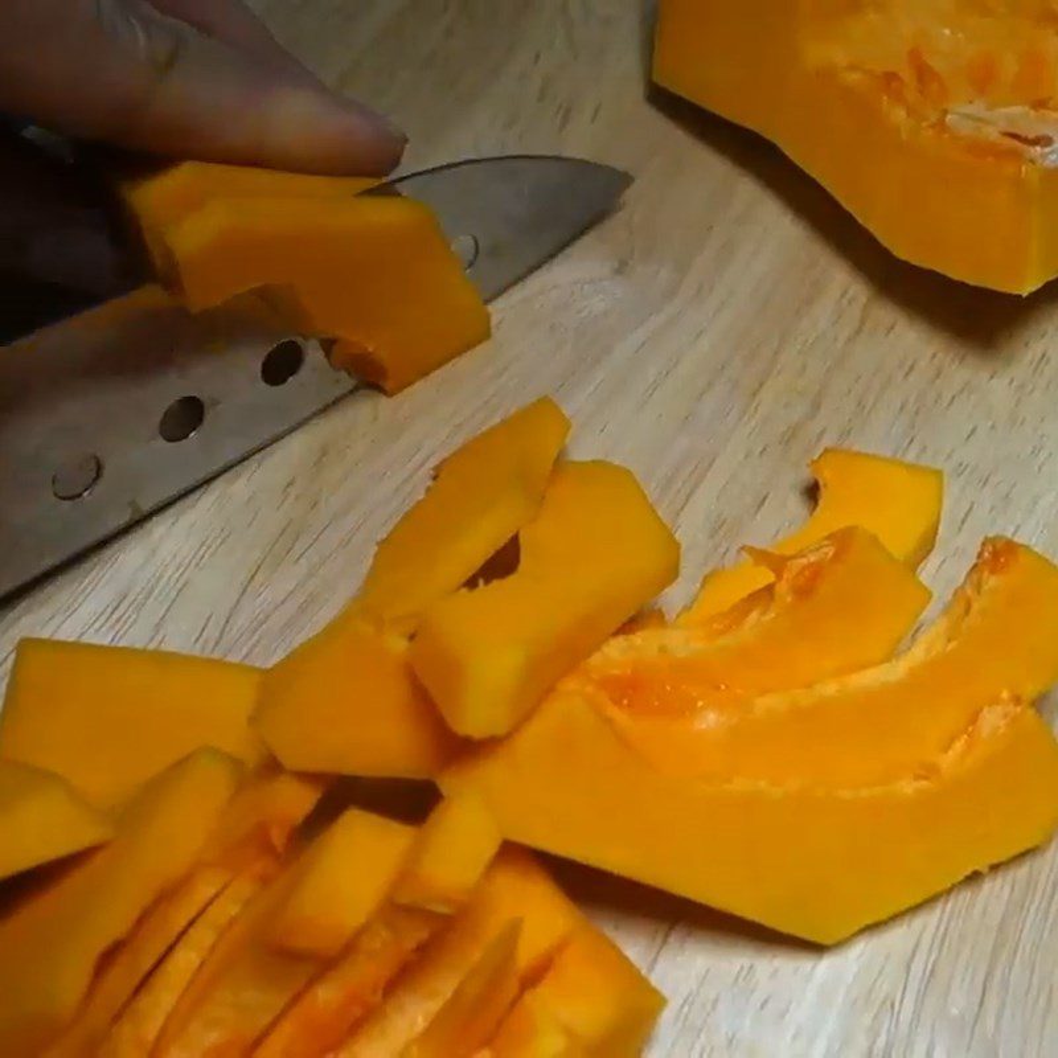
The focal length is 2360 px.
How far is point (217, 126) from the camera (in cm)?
38.5
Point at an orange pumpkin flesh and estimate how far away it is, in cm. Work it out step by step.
Position in the image: (840, 507)
Edges: (679, 620), (938, 472)
Size in pixels = sqrt((938 - 679)^2 + (620 - 472)^2) = 298 px
Real size ≈ 4.8 cm
Distance from the camera = focal length * real size / size in pixels = 2360 * 4.8 / 298 = 38.0 cm
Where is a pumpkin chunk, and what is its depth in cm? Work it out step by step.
Position in the image: (767, 634)
Edges: (571, 681), (918, 581)
Size in pixels = sqrt((918 - 571)^2 + (681 - 581)^2) = 361 px
Real size ≈ 5.4 cm
Distance from the camera = focal length * real size / size in pixels = 2360 * 5.4 / 361 = 35.3 cm
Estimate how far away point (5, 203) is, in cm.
38.8
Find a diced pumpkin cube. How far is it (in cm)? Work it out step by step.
Position in the image: (340, 278)
Edges: (171, 225), (488, 323)
Size in pixels = sqrt((488 - 171)^2 + (323 - 225)^2) = 332 px
Real size ≈ 5.6 cm
Distance from the camera = focal length * real size / size in pixels = 2360 * 5.6 / 332 = 39.8 cm
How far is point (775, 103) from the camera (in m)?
0.43
